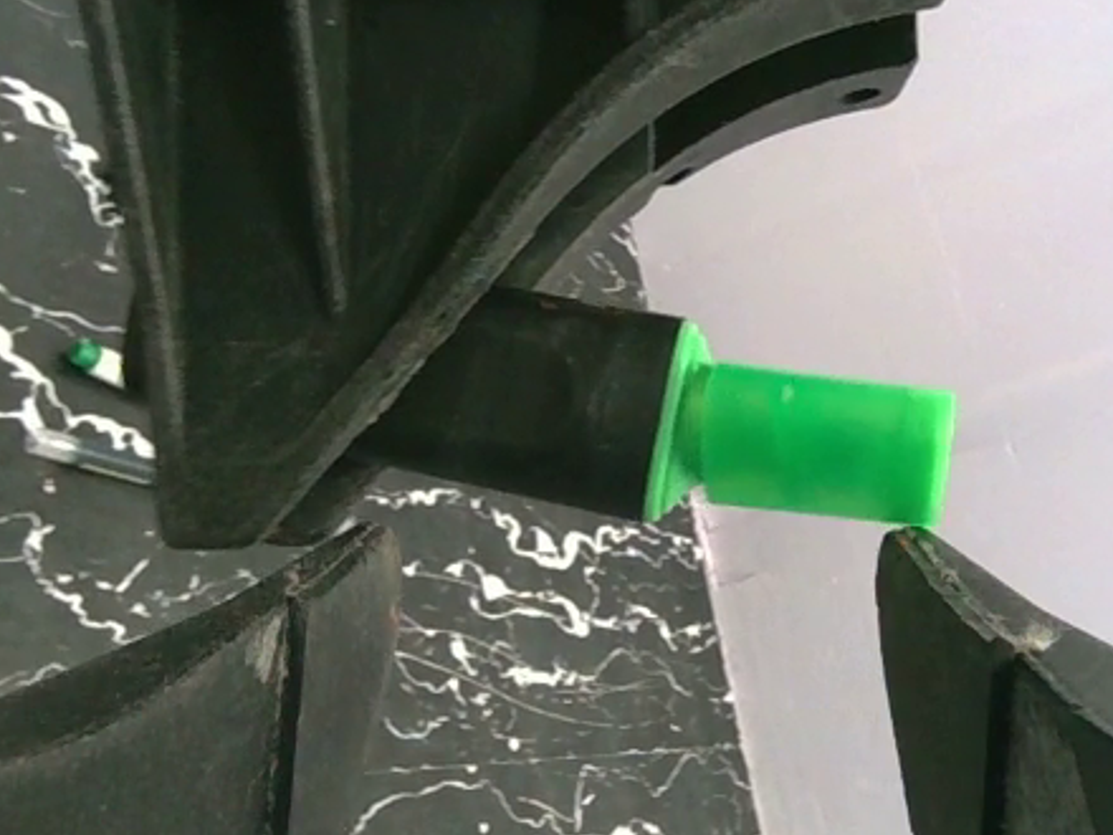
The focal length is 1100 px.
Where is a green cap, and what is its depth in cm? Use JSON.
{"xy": [803, 444], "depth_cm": 13.6}
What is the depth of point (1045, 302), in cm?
73.8
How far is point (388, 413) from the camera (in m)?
0.142
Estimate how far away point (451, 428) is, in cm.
14.1
